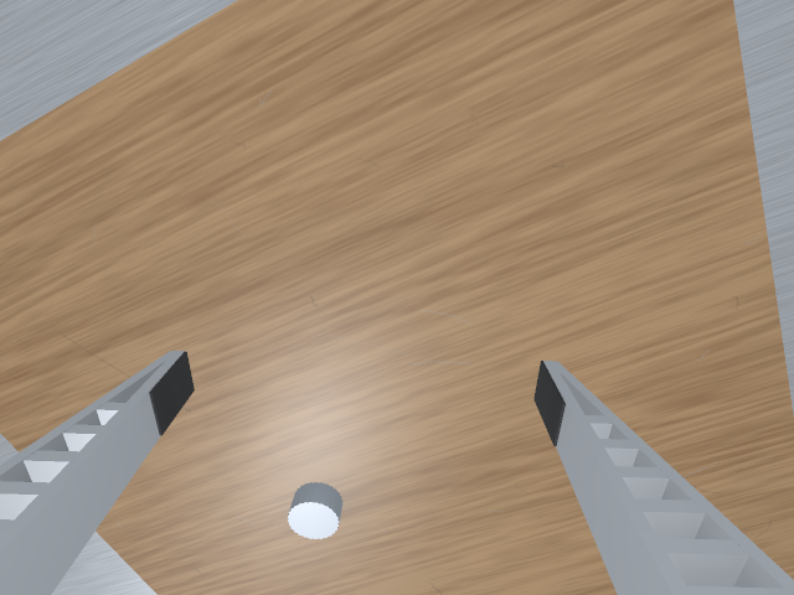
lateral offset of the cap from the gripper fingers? Roughly 3.3 cm left for the cap.
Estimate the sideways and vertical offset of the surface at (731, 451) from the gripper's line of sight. 17.7 cm right and 8.5 cm down to line up with the surface at (731, 451).
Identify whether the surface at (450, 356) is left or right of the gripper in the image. From what I can see, right.
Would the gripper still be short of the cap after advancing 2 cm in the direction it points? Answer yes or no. yes
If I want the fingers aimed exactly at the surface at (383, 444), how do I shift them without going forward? Just 0.2 cm right and 8.6 cm down.
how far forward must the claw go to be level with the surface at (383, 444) About 6.5 cm.
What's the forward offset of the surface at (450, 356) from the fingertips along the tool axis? Looks like 6.5 cm.
